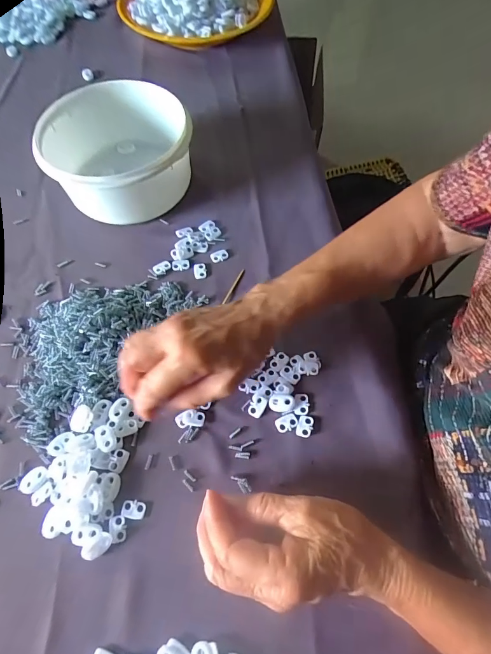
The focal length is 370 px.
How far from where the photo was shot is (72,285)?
38.0 centimetres

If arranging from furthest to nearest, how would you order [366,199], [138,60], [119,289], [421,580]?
[366,199] > [138,60] > [119,289] > [421,580]

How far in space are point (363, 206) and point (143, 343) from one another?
0.609m

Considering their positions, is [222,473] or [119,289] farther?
[119,289]

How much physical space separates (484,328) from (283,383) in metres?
0.161

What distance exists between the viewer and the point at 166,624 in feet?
0.845

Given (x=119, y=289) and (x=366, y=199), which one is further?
(x=366, y=199)

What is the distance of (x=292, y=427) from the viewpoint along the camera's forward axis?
1.042ft

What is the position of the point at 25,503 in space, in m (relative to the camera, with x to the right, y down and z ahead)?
(-0.174, 0.140, 0.291)

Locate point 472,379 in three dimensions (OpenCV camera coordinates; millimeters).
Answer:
(153, 35, 247)

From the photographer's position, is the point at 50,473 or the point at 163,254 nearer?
the point at 50,473

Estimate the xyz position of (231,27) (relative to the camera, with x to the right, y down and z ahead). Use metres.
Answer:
(-0.021, -0.446, 0.546)

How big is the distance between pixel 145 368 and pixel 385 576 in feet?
0.688

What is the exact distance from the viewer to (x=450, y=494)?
0.910ft

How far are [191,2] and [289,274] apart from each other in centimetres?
50.4

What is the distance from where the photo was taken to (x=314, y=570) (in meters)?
0.219

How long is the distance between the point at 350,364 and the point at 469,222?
5.95 inches

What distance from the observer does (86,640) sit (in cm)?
25.3

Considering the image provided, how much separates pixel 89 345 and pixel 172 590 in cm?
20.8

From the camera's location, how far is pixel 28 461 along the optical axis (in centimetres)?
30.7

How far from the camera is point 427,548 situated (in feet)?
0.890

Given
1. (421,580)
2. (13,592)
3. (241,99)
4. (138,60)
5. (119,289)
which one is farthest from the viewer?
(138,60)

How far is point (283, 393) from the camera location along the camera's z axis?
327mm
